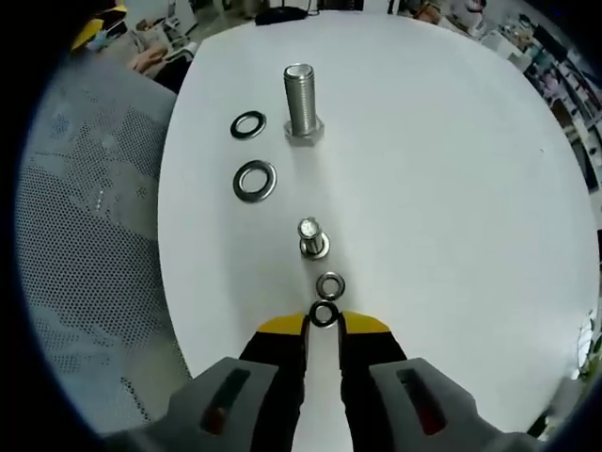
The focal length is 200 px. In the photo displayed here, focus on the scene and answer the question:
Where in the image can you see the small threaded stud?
(312,236)

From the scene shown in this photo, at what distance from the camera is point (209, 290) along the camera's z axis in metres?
0.134

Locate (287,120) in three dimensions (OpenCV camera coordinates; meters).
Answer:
(-0.026, -0.100, 0.168)

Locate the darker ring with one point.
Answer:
(248,124)

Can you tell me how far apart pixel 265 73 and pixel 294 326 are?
0.264 meters

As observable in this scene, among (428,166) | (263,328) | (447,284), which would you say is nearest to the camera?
(263,328)

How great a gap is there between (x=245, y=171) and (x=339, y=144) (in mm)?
82

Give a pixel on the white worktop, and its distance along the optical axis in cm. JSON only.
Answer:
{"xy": [451, 169], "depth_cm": 15.4}

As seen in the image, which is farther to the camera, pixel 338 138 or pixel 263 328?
pixel 338 138

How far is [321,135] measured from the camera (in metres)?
0.159

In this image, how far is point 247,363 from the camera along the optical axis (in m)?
0.059

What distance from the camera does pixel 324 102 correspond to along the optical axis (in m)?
0.173

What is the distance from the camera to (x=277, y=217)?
0.480 feet

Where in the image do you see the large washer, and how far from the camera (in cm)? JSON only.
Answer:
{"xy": [255, 181], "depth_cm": 15.3}

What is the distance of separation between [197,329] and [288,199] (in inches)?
5.19

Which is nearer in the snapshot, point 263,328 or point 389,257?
point 263,328

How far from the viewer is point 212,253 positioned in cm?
14.1

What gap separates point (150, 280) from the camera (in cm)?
14.9

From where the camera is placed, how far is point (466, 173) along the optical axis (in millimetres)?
154

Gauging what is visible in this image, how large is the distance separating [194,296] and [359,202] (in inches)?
5.98

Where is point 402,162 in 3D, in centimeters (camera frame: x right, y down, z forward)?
(7.5, -5.6, 15.5)

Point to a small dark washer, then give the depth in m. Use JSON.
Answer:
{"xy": [324, 314], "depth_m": 0.130}

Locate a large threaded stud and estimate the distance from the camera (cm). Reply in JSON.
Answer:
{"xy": [301, 100], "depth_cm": 11.4}
